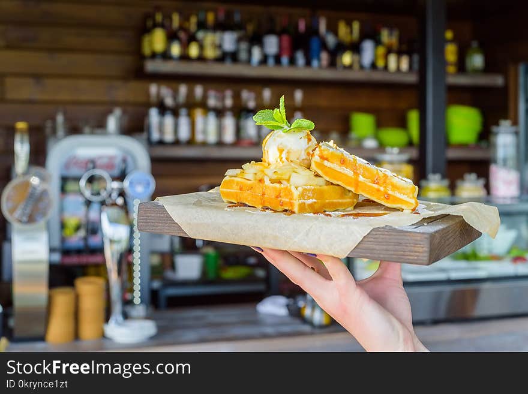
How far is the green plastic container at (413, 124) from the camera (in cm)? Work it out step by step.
Opposite edges: (412, 109), (413, 144)
Physical size ≈ 22.7 cm
Size in the image = √((413 - 412)² + (144 - 109)²) = 35 px
Focal length ≈ 640 px
Depth = focal length × physical size / size in the image = 640 × 22.7 / 35 = 415.1 cm
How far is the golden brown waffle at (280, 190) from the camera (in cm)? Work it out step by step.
Opposite edges: (220, 182), (358, 197)
Physical size ≈ 20.4 cm
Size in the image = √((358 - 220)² + (197 - 182)²) = 139 px
Depth = focal length × physical size / size in the image = 640 × 20.4 / 139 = 93.9 cm
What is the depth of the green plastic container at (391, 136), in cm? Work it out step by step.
Opposite edges: (377, 137), (409, 137)
Physical size ≈ 20.0 cm
Size in the image = 409 - 377 = 32 px
Depth = focal length × physical size / size in the image = 640 × 20.0 / 32 = 400.0 cm
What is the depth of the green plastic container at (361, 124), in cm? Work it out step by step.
Opposite edges: (361, 112), (361, 139)
Physical size ≈ 17.0 cm
Size in the image = 139 - 112 = 27 px
Depth = focal length × physical size / size in the image = 640 × 17.0 / 27 = 403.0 cm
